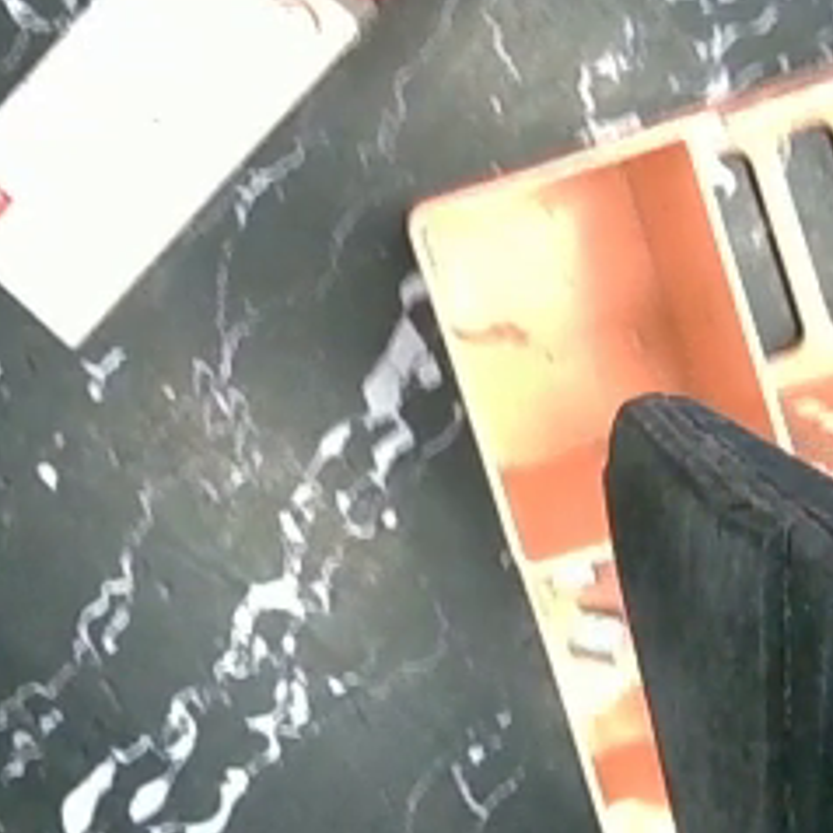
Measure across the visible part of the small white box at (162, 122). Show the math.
Real size ≈ 5.5 cm
Endpoints: (67, 36), (225, 179)
Size in pixels = √((225 − 67)² + (179 − 36)²) = 213 px
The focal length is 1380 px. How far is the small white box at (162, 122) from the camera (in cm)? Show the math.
Distance = focal length × real size / size in pixels = 1380 × 5.5 / 213 = 35.6 cm
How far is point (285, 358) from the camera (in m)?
0.39
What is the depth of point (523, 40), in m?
0.38
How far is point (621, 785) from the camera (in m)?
0.36
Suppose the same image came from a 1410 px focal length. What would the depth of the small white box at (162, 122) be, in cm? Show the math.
Distance = focal length × real size / size in pixels = 1410 × 5.5 / 213 = 36.4 cm
